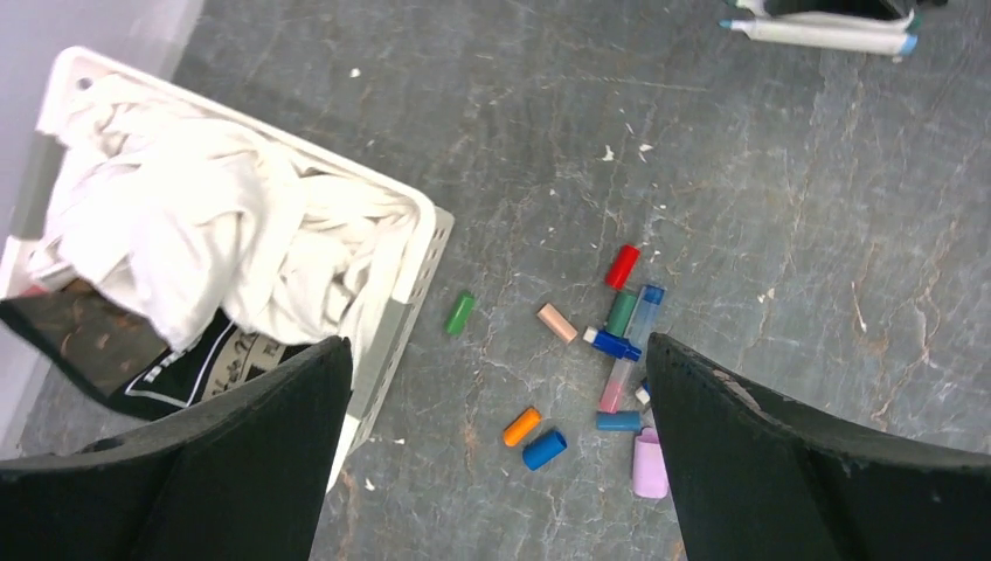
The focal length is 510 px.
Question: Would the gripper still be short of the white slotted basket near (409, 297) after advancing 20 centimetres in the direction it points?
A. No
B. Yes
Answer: A

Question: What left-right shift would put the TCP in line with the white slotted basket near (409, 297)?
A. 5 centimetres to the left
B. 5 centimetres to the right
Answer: A

